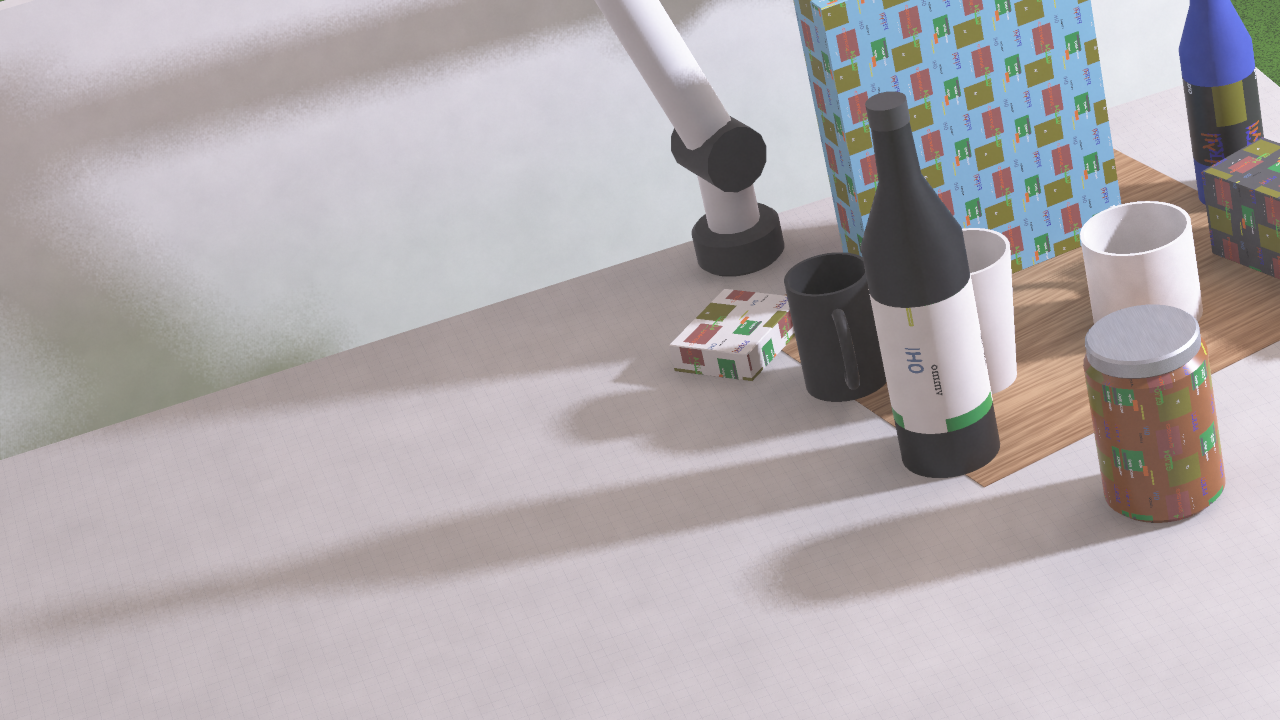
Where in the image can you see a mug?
[835,327]

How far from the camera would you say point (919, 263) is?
95.57 inches

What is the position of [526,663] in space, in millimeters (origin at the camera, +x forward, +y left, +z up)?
(2422, 82, -220)

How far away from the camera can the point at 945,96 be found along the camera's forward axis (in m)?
2.672

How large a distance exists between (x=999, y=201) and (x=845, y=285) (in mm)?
163

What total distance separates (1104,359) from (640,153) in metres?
0.803

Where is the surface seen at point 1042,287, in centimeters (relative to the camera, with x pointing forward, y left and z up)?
(273.7, -33.0, 5.9)

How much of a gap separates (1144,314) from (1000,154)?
0.353 m

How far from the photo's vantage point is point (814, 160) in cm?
311.6

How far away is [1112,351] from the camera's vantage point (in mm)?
2361

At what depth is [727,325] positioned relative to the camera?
273.6 cm

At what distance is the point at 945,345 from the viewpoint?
2.463 m

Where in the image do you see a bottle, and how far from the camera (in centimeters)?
(924, 309), 244.6 centimeters

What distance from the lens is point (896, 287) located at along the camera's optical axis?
2.442m

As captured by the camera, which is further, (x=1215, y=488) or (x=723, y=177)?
(x=723, y=177)

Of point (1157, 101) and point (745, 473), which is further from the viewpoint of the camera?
point (1157, 101)

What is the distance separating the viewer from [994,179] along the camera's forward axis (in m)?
2.722

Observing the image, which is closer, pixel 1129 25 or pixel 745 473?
pixel 745 473

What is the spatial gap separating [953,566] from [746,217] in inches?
20.89
